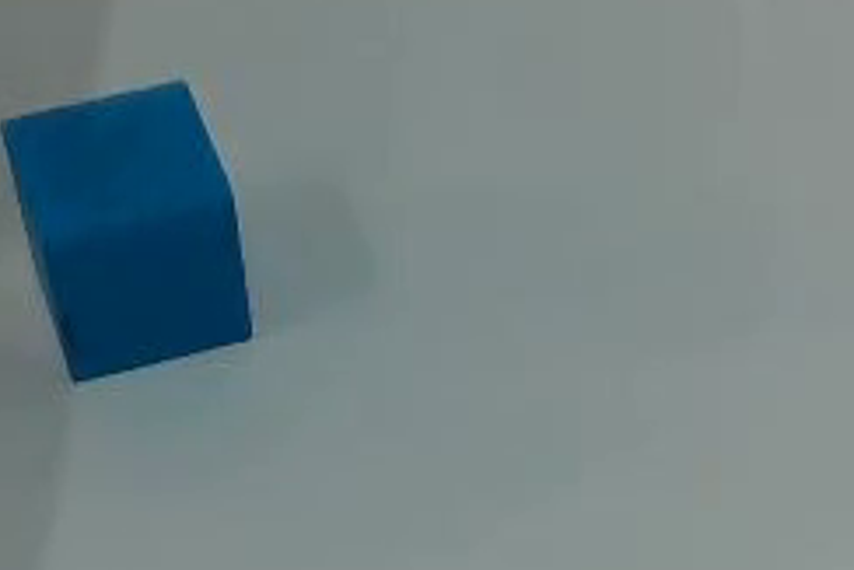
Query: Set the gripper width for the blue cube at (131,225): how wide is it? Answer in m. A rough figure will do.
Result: 0.05 m
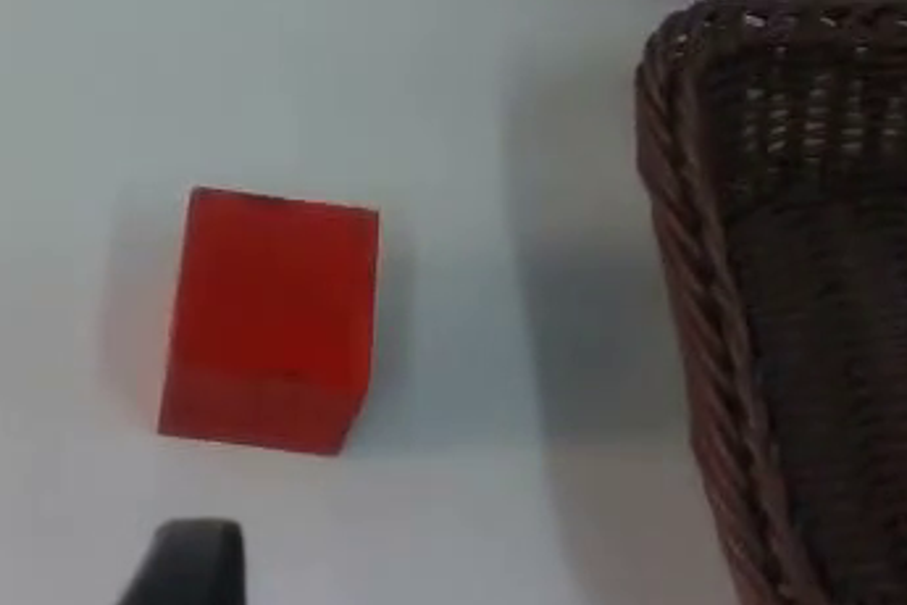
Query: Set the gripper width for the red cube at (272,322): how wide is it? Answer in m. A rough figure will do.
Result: 0.05 m
